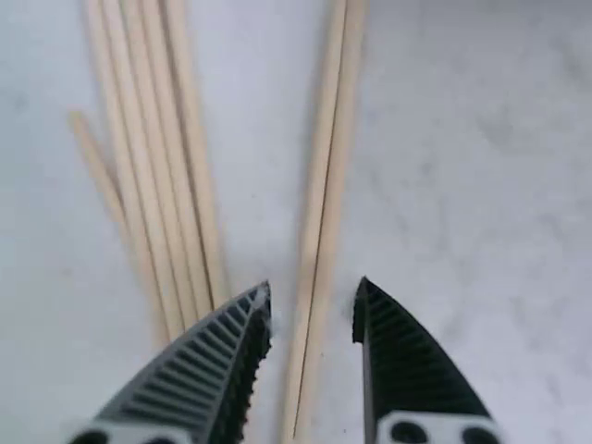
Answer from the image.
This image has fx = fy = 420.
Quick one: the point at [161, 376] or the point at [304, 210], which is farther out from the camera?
the point at [304, 210]
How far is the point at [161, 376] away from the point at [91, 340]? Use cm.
approximately 10.6 cm
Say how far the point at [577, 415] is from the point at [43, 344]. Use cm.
approximately 22.6 cm
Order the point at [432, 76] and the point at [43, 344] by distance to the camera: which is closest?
the point at [432, 76]
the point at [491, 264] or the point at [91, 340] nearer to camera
the point at [491, 264]
